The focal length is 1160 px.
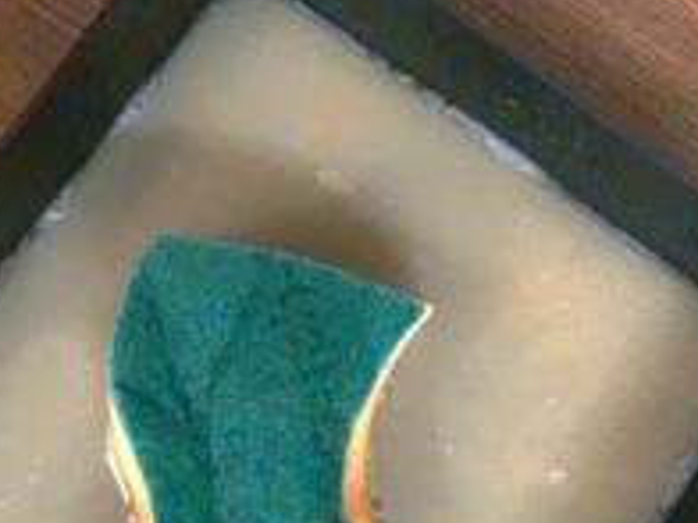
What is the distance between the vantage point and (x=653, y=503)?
0.29 metres

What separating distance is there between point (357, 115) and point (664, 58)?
0.09 metres

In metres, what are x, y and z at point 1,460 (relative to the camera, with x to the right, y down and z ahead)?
(-0.082, 0.048, 0.283)

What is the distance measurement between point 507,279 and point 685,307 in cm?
4.9

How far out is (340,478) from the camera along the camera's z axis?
0.851 ft

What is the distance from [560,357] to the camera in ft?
0.98

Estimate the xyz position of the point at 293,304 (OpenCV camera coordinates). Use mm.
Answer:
(-12, 10, 266)

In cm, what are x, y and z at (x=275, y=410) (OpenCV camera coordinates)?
(-1.6, 3.4, 26.0)

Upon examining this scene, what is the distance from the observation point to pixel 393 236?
0.30m

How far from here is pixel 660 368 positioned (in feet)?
0.98

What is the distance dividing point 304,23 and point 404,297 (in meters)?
0.09

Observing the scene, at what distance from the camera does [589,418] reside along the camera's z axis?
0.969 ft

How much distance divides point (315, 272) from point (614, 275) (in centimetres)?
8.5

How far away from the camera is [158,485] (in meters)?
0.26

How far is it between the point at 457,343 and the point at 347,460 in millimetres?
52

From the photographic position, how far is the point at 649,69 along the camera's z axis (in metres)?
0.32

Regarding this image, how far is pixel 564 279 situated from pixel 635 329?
2.3 cm

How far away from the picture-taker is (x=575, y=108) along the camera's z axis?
275 millimetres
